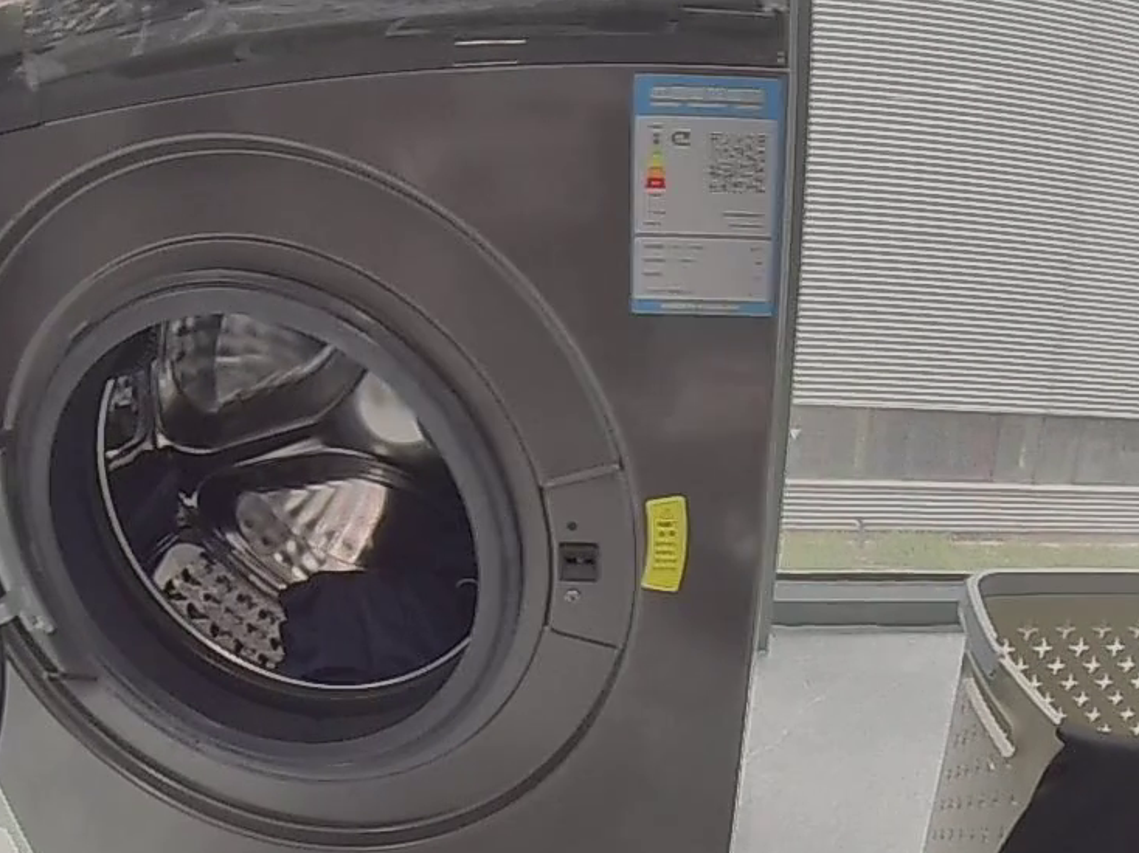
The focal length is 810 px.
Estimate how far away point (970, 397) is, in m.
1.188
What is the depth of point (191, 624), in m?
0.568
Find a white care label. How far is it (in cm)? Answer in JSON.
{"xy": [702, 132], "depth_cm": 33.5}
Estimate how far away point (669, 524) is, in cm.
41.8
